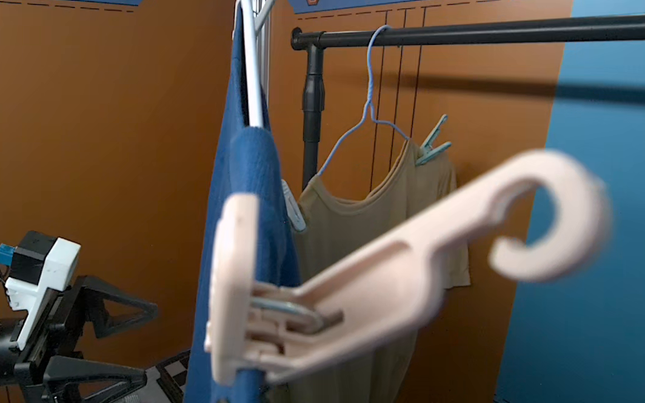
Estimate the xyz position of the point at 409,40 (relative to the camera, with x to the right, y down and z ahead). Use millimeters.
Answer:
(92, -170, 480)

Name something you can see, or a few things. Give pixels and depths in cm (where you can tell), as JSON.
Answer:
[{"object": "pink pin", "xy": [232, 299], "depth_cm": 6.7}, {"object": "mustard t-shirt", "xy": [348, 233]}, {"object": "green clothespin", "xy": [433, 153]}]

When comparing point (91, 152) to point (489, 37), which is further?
point (91, 152)

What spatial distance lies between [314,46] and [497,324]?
51.2cm

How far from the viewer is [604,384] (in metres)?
0.66

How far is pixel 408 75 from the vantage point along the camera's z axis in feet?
2.48

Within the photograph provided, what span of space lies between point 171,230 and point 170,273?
10.2cm

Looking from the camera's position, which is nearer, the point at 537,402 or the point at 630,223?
the point at 630,223

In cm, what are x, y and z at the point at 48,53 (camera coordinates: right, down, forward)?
(-48.6, -24.6, 63.7)

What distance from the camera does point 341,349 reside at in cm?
7.2

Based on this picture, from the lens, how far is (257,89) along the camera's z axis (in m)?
0.11

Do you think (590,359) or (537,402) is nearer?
(590,359)

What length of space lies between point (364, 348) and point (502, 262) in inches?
1.14

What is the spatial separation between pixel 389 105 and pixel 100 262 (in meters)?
0.66

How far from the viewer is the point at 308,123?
0.60m

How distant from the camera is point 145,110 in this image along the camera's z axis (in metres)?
0.80

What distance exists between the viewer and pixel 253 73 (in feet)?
0.36

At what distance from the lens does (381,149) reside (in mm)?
819
